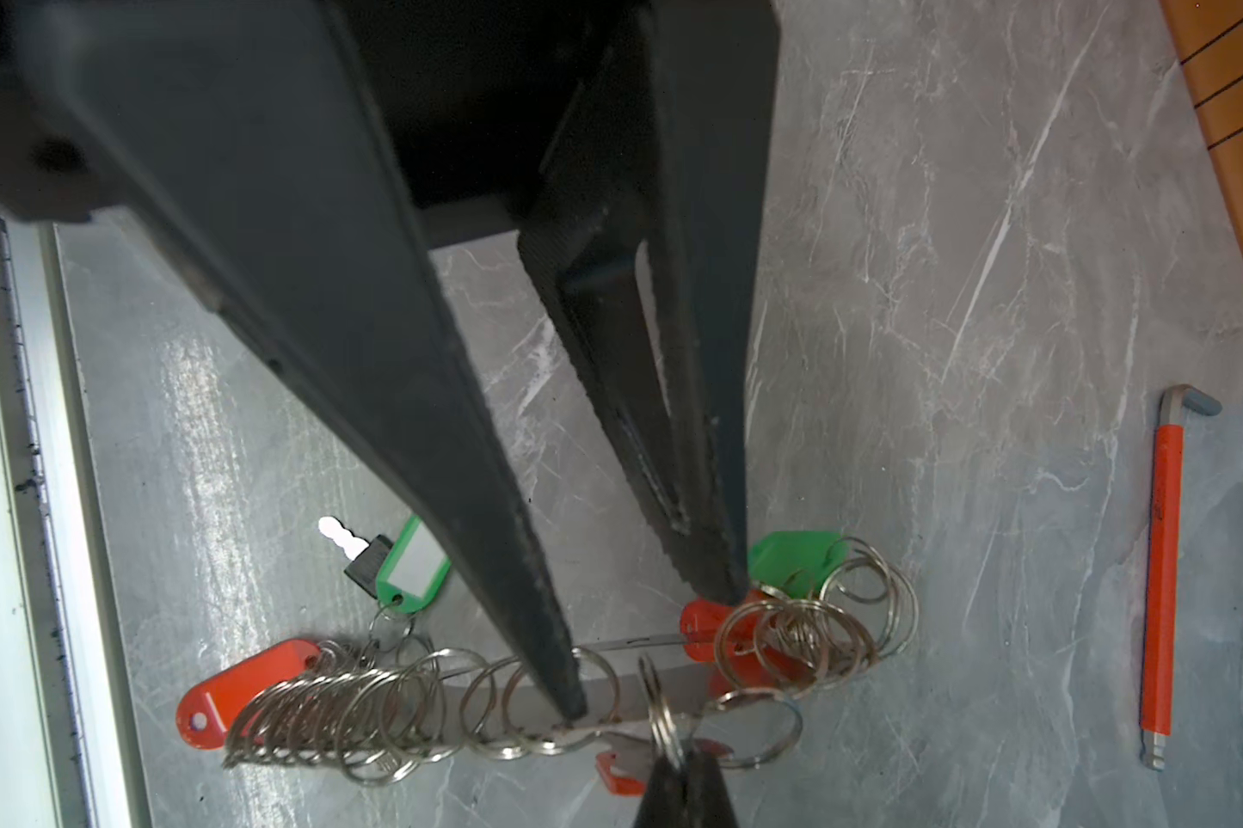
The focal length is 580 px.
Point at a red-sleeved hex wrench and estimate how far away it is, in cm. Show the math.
Pixel: (1160, 571)
Endpoints: (1139, 727), (1192, 386)
Size in pixels = sqrt((1192 - 1139)**2 + (727 - 386)**2) = 345 px
True size ~ 21.2 cm
Depth = focal length * true size / size in pixels = 580 * 21.2 / 345 = 35.6 cm
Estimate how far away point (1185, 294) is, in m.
0.419
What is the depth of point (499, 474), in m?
0.066
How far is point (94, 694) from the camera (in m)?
0.195
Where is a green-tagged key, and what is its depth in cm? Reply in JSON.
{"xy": [411, 566], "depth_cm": 22.1}
